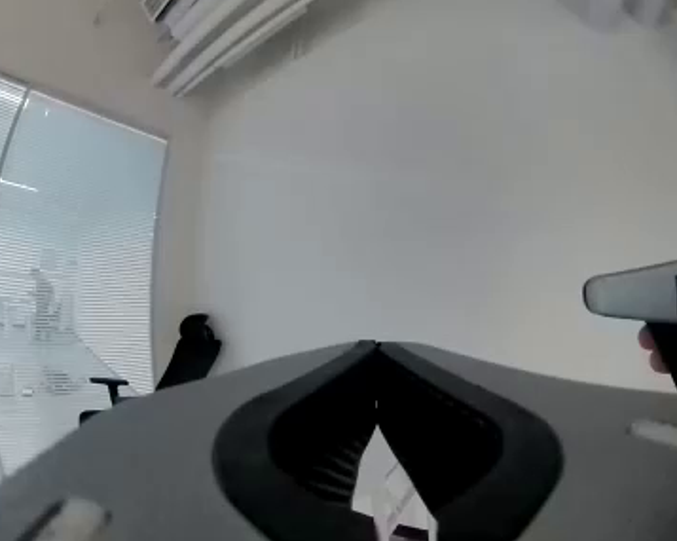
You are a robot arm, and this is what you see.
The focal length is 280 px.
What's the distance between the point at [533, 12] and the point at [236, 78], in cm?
202.4
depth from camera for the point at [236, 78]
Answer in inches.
72.2
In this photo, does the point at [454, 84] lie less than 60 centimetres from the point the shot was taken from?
no
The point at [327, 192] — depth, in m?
1.273
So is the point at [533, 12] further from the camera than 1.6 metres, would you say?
no
